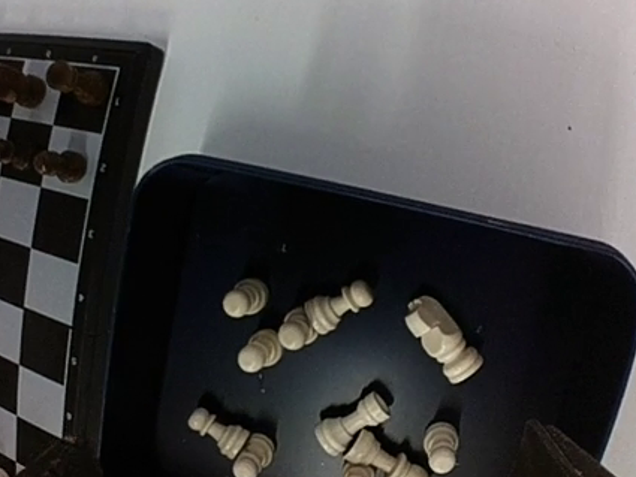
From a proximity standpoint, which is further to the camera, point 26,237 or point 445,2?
point 26,237

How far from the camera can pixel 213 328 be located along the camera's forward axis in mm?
232

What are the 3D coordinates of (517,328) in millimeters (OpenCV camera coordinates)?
(85, 39, 208)

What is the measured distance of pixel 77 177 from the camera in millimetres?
224

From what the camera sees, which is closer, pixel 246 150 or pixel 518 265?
pixel 518 265

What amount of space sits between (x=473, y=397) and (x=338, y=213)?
10.0 cm

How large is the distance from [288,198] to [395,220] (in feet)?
0.156

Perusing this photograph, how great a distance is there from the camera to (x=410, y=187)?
0.710 ft

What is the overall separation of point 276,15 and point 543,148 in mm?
136

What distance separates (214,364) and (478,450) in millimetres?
127

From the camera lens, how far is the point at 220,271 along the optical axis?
0.755ft

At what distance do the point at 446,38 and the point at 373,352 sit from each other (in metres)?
0.142

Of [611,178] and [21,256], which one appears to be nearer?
[611,178]

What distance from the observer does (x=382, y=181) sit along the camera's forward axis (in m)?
0.218

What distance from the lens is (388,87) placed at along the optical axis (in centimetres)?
21.7

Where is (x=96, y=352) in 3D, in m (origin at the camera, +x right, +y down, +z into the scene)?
(-0.107, 0.056, 0.231)

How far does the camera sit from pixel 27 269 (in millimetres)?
235

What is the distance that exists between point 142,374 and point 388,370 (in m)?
0.110

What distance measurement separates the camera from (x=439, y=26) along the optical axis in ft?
0.694

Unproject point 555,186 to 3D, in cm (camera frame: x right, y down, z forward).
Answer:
(10.3, -2.2, 20.5)

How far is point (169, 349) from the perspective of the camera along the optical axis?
0.236 meters
